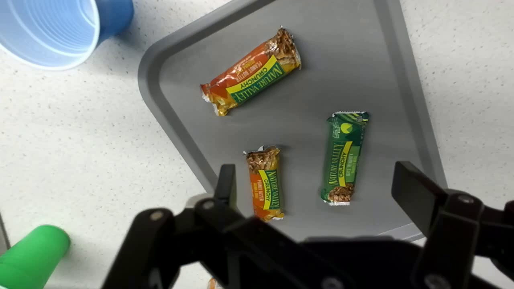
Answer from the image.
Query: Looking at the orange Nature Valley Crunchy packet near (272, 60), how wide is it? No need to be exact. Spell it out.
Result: forty-one millimetres
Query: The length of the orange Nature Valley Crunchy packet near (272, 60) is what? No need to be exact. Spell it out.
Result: one hundred sixteen millimetres
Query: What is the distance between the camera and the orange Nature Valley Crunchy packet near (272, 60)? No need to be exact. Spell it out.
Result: three hundred twenty-three millimetres
